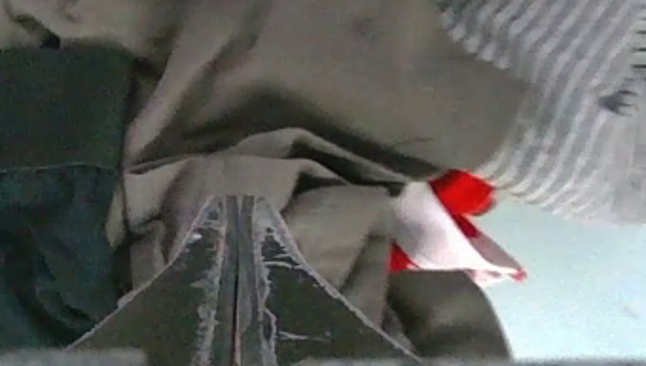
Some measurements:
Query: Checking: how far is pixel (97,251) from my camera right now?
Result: Approx. 23.2 centimeters
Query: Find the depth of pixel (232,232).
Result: Approx. 12.2 centimeters
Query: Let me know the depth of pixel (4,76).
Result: Approx. 23.7 centimeters
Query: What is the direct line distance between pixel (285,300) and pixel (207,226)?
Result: Approx. 3.2 centimeters
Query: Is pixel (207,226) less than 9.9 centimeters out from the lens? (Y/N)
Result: N
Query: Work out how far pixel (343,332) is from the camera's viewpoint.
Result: Approx. 8.7 centimeters
